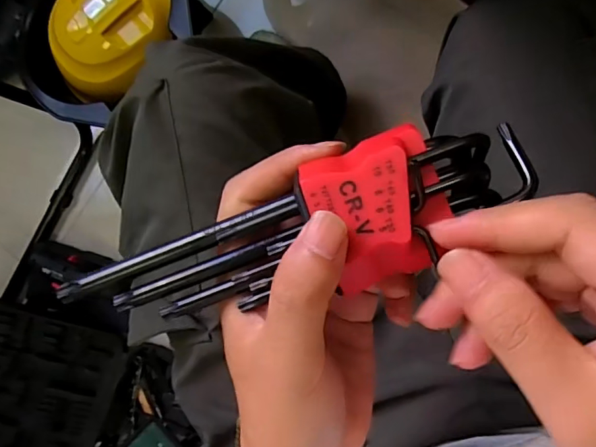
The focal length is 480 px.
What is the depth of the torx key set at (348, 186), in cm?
18.5
